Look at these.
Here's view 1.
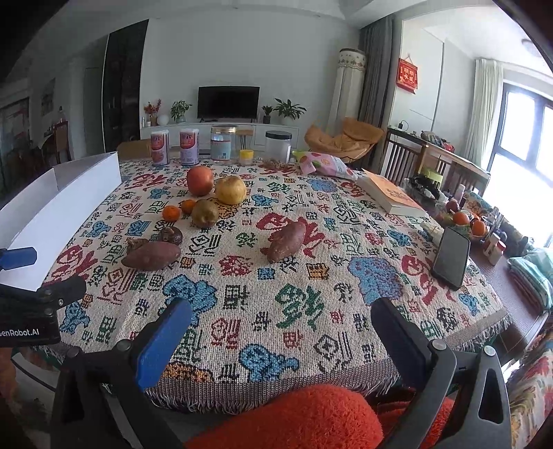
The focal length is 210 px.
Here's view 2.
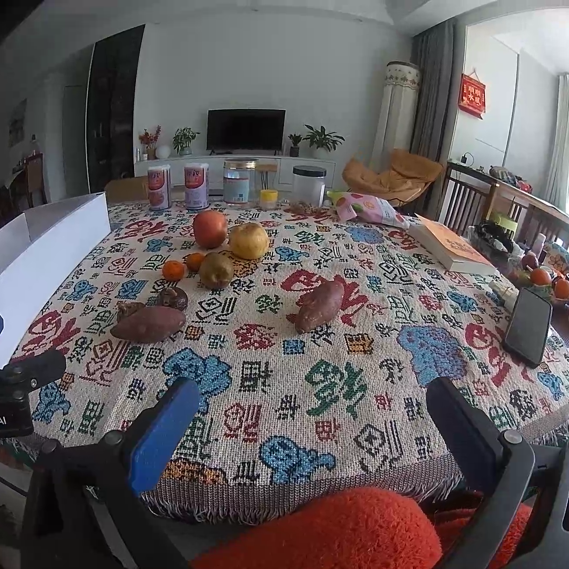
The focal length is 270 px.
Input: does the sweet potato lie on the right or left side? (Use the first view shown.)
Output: left
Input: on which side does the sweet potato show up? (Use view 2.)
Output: left
